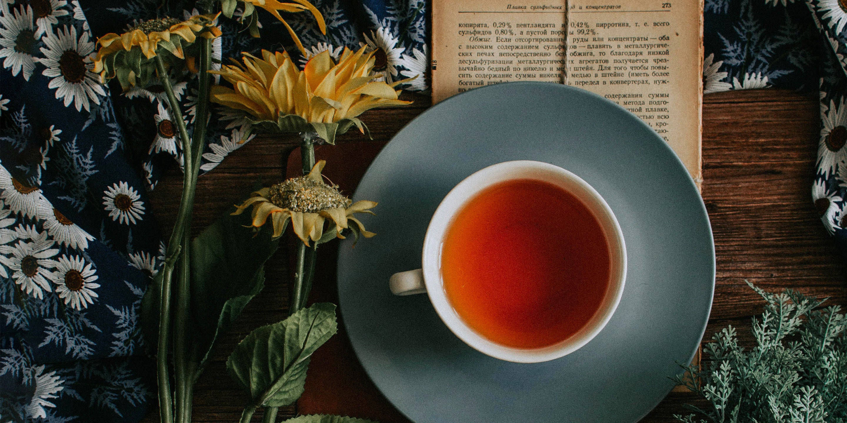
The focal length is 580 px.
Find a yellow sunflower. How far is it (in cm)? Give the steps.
Location: (306, 90)
Edges: (213, 89), (409, 102)
Size in the image = √((409 - 213)² + (102 - 89)²) = 196 px
Physical size ≈ 8.5 cm
Depth = focal length × physical size / size in the image = 580 × 8.5 / 196 = 25.2 cm
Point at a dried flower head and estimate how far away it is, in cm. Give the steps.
Location: (307, 207)
Edges: (237, 206), (373, 212)
Size in the image = √((373 - 237)² + (212 - 206)²) = 136 px
Physical size ≈ 5.4 cm
Depth = focal length × physical size / size in the image = 580 × 5.4 / 136 = 23.0 cm
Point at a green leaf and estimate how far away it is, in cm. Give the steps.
Location: (224, 278)
Edges: (197, 362), (246, 213)
Size in the image = √((246 - 197)² + (362 - 213)²) = 157 px
Physical size ≈ 7.8 cm
Depth = focal length × physical size / size in the image = 580 × 7.8 / 157 = 28.8 cm
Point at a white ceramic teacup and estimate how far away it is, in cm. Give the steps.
Location: (458, 202)
Edges: (391, 278), (624, 246)
Size in the image = √((624 - 391)² + (278 - 246)²) = 235 px
Physical size ≈ 10.1 cm
Depth = focal length × physical size / size in the image = 580 × 10.1 / 235 = 24.9 cm
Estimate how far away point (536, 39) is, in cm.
31.0
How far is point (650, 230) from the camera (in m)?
0.270
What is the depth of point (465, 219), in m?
0.284
